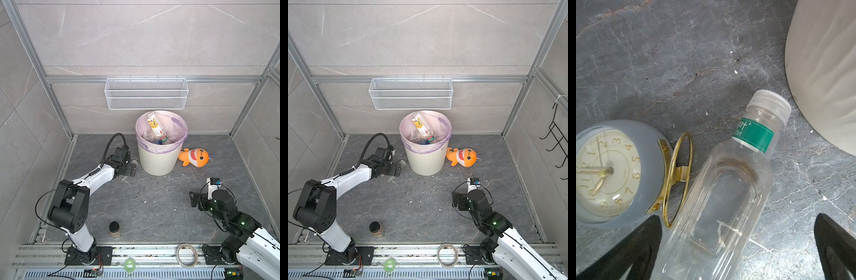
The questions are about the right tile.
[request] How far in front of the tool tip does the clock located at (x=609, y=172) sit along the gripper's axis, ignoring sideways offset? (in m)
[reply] 0.044 m
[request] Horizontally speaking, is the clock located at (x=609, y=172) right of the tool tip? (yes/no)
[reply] no
